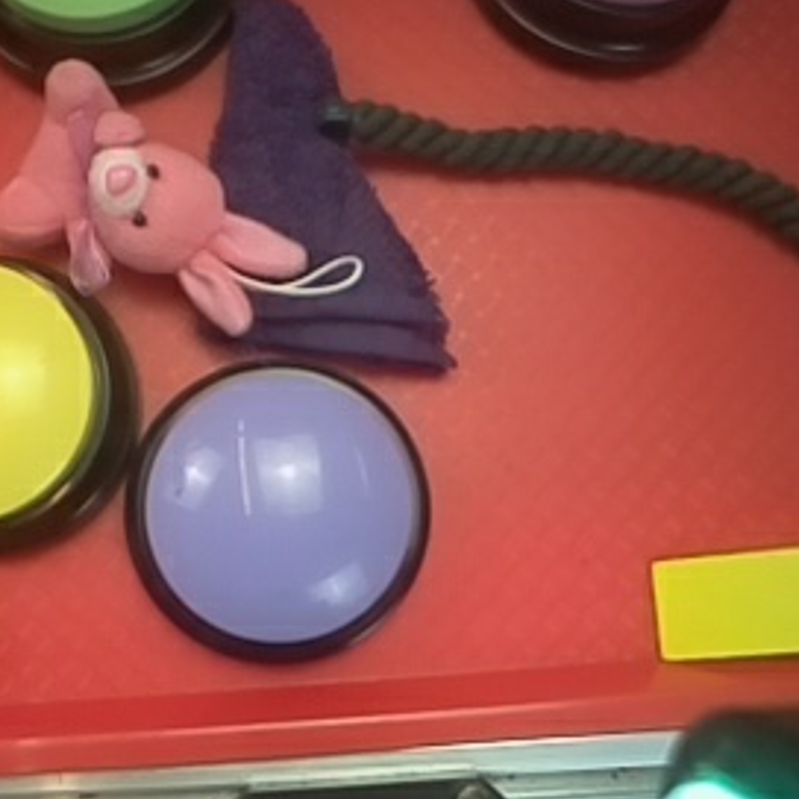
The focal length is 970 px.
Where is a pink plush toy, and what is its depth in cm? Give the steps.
Position in the image: (124, 198)
Edges: (33, 142), (247, 325)
Size in pixels = √((247 − 33)² + (325 − 142)²) = 282 px
Actual size ≈ 7.9 cm
Depth = focal length × actual size ÷ size in pixels = 970 × 7.9 ÷ 282 = 27.2 cm
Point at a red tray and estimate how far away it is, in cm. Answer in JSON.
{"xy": [662, 398], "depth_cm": 29.1}
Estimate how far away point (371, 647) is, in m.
0.285
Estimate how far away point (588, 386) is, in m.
0.290
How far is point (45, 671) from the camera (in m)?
0.284
